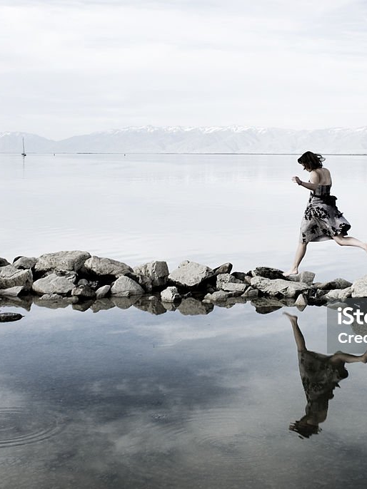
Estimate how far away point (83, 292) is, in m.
10.547
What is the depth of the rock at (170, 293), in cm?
1045.3
